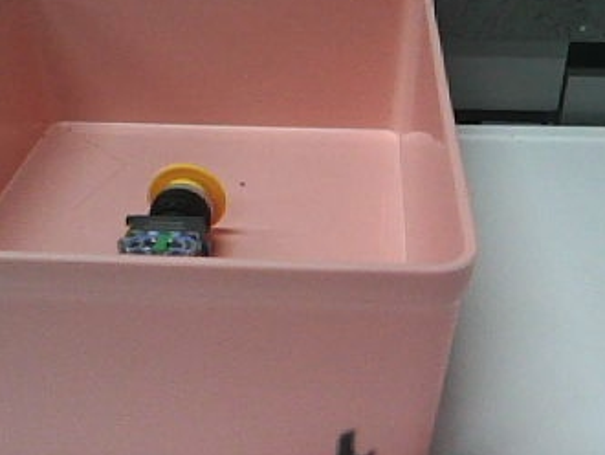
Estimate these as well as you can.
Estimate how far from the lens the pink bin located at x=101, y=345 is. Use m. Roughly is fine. 0.28
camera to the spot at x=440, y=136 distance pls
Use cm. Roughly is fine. 34
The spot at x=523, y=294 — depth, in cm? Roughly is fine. 43
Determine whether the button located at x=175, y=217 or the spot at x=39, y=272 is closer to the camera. spot at x=39, y=272
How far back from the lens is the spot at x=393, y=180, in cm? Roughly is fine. 51
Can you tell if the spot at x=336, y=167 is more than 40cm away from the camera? yep
